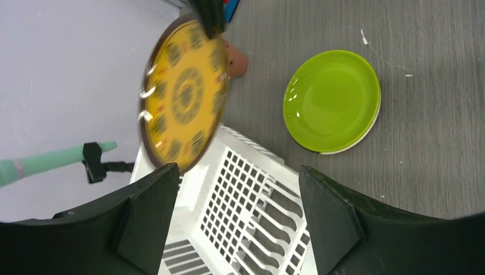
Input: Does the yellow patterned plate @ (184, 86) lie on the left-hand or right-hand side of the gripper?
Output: Left
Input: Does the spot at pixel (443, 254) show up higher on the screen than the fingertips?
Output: No
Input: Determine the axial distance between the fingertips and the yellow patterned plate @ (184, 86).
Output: About 11.3 cm
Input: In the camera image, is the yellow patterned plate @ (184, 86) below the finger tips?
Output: No
